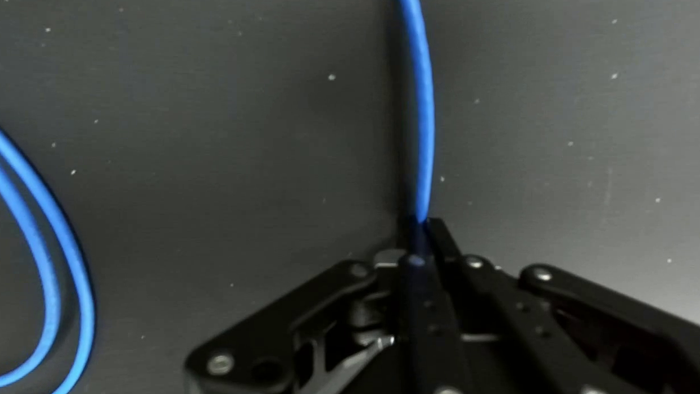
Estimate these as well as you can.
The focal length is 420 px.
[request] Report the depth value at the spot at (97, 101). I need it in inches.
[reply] 6.6
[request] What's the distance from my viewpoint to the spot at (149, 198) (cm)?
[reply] 18.6
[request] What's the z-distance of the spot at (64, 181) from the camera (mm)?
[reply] 185
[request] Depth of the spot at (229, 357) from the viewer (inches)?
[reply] 3.4
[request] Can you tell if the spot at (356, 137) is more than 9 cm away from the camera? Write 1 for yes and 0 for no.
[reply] 1
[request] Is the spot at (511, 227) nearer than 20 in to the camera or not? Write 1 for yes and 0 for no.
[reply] 1
